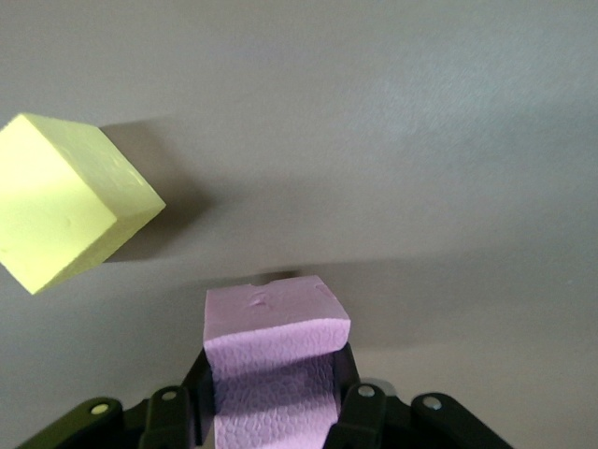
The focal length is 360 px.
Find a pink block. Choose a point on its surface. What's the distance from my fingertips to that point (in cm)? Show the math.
Where the fingertips would meet: pixel (277, 357), depth ≈ 16.4 cm
Pink block: pixel (273, 334), depth ≈ 13.7 cm
Ahead = object depth − fingertip depth = 13.7 − 16.4 = -2.7 cm
Right of the fingertips ≈ 0.0 cm
Down from the fingertips ≈ -1.9 cm
Straight-line distance = √(ahead² + right² + down²) = √((-2.7)² + 0.0² + (-1.9)²) = 3.3 cm
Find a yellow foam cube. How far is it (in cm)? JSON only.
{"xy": [76, 200], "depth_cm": 16.5}
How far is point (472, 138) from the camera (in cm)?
21.1
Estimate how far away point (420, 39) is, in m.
0.20
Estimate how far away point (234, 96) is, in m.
0.21
